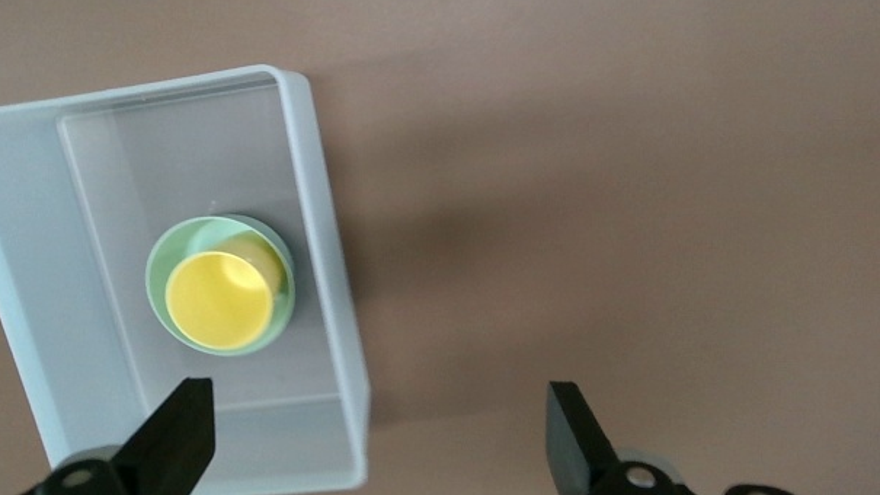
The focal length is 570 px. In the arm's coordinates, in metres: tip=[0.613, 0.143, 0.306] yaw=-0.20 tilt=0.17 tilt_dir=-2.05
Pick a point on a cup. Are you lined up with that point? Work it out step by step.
Cup: pixel (218, 300)
Going straight down, the gripper lands at: (425, 155)
Gap right in the picture ≈ -0.156 m
Gap up in the picture ≈ -0.096 m
Picture right, in the arm's axes = (cos(yaw), sin(yaw)) = (cos(-0.20), sin(-0.20)) = (0.980, -0.199)
Picture up, in the arm's axes = (-sin(yaw), cos(yaw)) = (0.199, 0.980)
Move = gap right × picture right + gap up × picture up = -0.156 × (0.980, -0.199) + (-0.096) × (0.199, 0.980) = (-0.172, -0.063) m
New position = tip + move = (0.613, 0.143) + (-0.172, -0.063) = (0.441, 0.080) m
Length of the move = √((-0.172)² + (-0.063)²) = 0.183 m
Lined up (within 0.02 m)? 0.183 ≥ 0.02, so no
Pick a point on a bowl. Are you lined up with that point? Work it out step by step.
Bowl: pixel (218, 232)
Going straight down, the gripper lands at: (425, 155)
Gap right in the picture ≈ -0.173 m
Gap up in the picture ≈ -0.059 m
Picture right, in the arm's axes = (cos(yaw), sin(yaw)) = (cos(-0.20), sin(-0.20)) = (0.980, -0.199)
Picture up, in the arm's axes = (-sin(yaw), cos(yaw)) = (0.199, 0.980)
Move = gap right × picture right + gap up × picture up = -0.173 × (0.980, -0.199) + (-0.059) × (0.199, 0.980) = (-0.181, -0.023) m
New position = tip + move = (0.613, 0.143) + (-0.181, -0.023) = (0.432, 0.120) m
Length of the move = √((-0.181)² + (-0.023)²) = 0.182 m
Lined up (within 0.02 m)? 0.182 ≥ 0.02, so no
